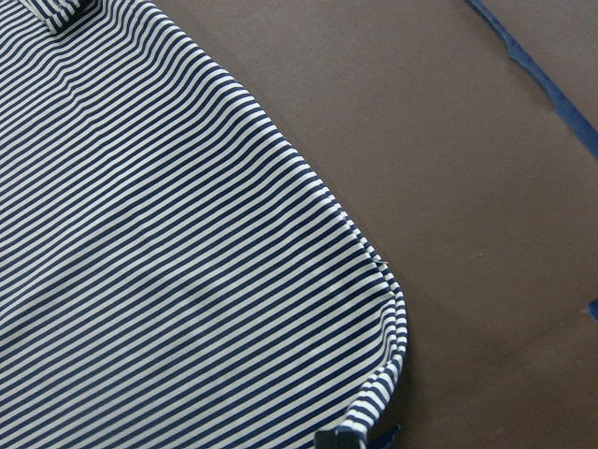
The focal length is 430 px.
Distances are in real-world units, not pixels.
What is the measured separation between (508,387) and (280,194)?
0.164 metres

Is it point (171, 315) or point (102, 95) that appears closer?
point (171, 315)

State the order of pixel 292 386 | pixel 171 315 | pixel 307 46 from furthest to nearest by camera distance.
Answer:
pixel 307 46, pixel 171 315, pixel 292 386

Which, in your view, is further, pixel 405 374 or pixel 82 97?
pixel 82 97

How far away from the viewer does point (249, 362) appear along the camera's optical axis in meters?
0.245

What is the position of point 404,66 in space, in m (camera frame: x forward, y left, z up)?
(0.270, -0.065, 0.098)

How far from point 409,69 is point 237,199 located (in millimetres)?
134

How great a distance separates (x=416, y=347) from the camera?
9.47 inches

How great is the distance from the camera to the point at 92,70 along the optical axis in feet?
1.004

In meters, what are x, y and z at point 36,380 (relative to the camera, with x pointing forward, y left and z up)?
(0.267, 0.164, -0.098)

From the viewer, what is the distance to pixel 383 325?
23.3 cm

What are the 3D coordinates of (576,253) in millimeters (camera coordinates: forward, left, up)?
(235, -150, -17)

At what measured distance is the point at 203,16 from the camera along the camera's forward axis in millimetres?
301

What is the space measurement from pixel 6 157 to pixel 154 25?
0.141 meters

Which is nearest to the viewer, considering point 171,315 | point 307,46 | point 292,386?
point 292,386

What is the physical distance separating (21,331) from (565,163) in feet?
1.134

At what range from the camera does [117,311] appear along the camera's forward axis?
0.267 m

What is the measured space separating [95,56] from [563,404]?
0.364m

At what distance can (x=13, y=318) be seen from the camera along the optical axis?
276 mm

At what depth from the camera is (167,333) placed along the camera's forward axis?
25.8 cm

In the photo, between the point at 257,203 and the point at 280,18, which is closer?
the point at 257,203

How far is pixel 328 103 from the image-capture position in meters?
0.274

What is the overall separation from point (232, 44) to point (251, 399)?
227 millimetres
